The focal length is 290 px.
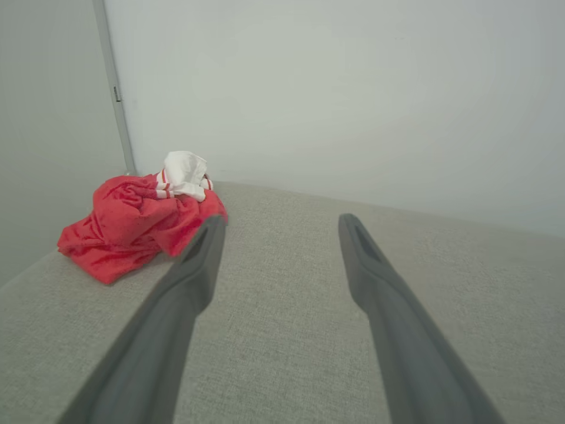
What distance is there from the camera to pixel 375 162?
64.4cm

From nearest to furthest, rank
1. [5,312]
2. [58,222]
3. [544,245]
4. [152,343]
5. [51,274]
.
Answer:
1. [152,343]
2. [5,312]
3. [51,274]
4. [544,245]
5. [58,222]

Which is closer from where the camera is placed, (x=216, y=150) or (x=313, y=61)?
(x=313, y=61)

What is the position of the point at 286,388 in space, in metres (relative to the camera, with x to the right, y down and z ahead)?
(0.003, 0.130, 0.213)

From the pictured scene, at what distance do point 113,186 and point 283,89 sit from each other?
441 millimetres

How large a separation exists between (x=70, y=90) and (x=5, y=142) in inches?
6.91

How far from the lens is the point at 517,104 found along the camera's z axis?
51.6cm

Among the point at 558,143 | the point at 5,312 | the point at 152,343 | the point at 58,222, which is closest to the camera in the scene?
the point at 152,343

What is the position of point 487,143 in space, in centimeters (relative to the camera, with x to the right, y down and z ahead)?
(42.0, -14.1, 56.1)

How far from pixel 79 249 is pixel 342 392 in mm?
297

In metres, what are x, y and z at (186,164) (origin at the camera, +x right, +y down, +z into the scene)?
(-0.141, -0.071, 0.425)

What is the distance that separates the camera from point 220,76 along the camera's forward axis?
0.653 metres

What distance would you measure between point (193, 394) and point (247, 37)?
2.092ft

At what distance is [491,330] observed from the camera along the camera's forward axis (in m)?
0.254

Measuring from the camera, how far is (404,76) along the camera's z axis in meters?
0.550

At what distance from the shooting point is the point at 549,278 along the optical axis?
1.048 feet

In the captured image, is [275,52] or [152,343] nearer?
[152,343]

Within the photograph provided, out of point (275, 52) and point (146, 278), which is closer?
point (146, 278)

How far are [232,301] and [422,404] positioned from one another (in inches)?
9.61

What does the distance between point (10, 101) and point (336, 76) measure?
62.5 centimetres

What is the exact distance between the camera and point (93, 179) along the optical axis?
2.380ft

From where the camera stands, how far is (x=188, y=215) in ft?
1.117

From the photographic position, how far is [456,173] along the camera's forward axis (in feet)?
1.989
